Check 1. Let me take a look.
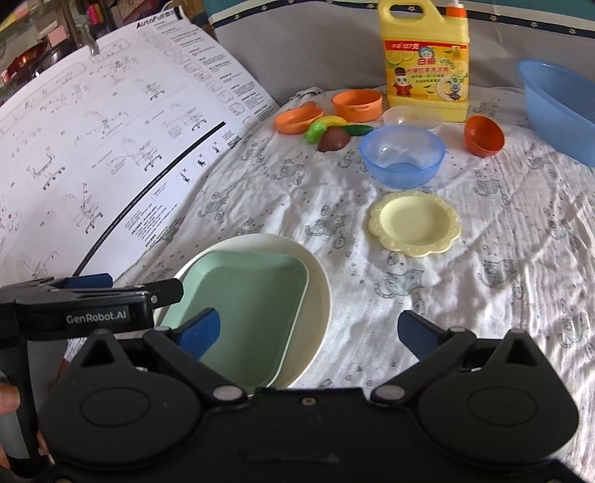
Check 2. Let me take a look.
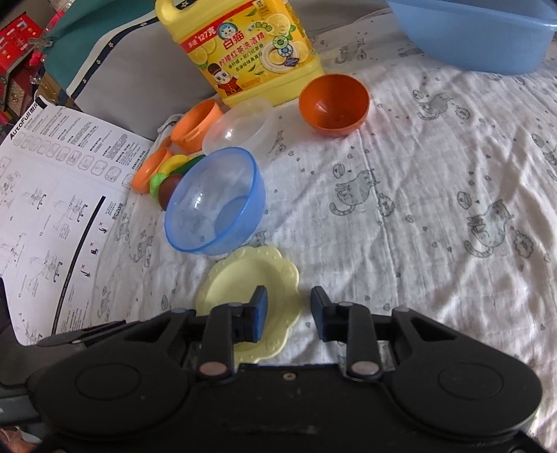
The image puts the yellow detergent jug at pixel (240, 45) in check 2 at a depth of 25 cm.
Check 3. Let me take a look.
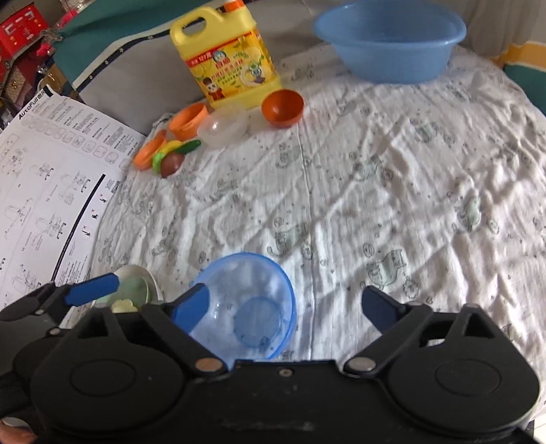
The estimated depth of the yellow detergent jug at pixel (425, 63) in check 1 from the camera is 35 cm.
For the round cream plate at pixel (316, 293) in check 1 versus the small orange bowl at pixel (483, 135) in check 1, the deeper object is the small orange bowl.
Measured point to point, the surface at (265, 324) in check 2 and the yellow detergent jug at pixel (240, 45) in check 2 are 30 cm apart.
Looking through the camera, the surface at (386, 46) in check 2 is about 28 cm away.
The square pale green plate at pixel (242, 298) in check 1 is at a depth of 26 cm.
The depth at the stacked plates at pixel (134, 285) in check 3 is 31 cm.
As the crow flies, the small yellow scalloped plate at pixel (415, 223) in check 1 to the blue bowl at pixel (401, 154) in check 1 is 14 cm.
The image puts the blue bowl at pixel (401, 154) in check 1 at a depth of 36 cm.
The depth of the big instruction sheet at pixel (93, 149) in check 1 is 36 cm.
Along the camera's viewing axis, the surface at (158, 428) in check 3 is 3 cm out.
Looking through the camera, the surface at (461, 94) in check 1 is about 36 cm away.
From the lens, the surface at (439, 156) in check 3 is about 25 cm away.
